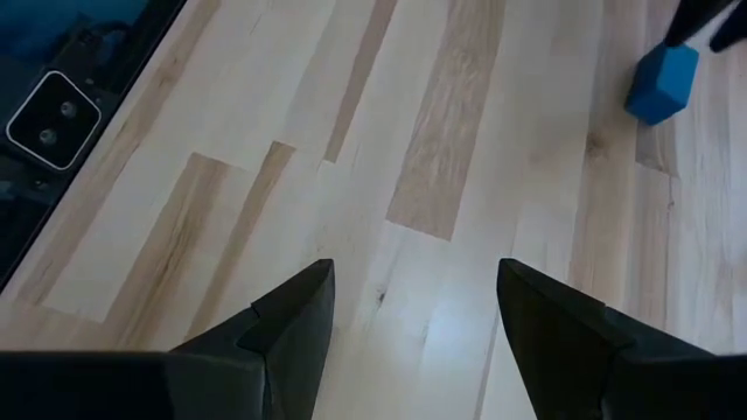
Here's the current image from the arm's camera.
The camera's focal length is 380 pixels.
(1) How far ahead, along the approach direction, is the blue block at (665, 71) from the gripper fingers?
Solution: The remaining forward travel before the fingers are even with the blue block at (665, 71) is 21.7cm.
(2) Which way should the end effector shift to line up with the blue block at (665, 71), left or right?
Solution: From the hand's current position, the blue block at (665, 71) is to the right.
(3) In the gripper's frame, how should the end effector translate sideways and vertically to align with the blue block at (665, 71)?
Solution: The alignment correction needed for the blue block at (665, 71) in the gripper's frame is 21.2cm right and 5.6cm up.
